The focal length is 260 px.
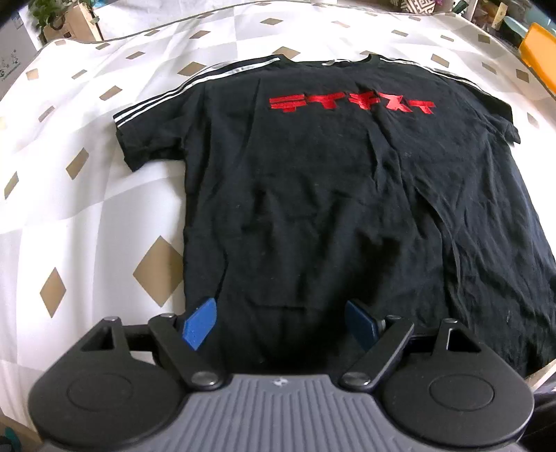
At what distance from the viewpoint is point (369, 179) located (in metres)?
0.222

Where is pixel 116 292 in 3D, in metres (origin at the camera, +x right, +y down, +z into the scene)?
(-0.143, 0.044, 0.194)

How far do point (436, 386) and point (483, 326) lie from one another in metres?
0.179

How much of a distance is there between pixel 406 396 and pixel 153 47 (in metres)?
0.735

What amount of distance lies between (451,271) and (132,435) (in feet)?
0.764

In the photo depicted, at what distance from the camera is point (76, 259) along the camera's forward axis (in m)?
0.218

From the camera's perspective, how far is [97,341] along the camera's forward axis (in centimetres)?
7.4

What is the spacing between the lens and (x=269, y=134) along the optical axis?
9.68 inches

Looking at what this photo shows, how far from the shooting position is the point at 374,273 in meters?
0.188

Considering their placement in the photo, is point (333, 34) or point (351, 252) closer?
point (351, 252)

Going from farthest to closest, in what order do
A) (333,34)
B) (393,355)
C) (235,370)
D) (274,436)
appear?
(333,34) > (235,370) > (393,355) > (274,436)

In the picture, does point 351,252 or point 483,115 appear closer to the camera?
point 351,252

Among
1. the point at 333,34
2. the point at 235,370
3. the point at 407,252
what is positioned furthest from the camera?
the point at 333,34

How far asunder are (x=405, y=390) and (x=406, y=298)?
143 mm

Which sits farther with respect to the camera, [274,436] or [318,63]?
[318,63]

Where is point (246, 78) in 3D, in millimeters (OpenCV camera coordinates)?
(-44, -218, 294)

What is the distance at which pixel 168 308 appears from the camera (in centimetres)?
18.5

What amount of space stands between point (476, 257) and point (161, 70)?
1.869ft

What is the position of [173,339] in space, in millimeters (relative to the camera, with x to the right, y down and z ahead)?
(-37, 34, 80)

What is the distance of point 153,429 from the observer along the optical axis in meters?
0.040

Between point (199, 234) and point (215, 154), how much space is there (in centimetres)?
8.4

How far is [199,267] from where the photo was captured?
19.3 cm

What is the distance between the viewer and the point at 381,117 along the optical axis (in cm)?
25.3
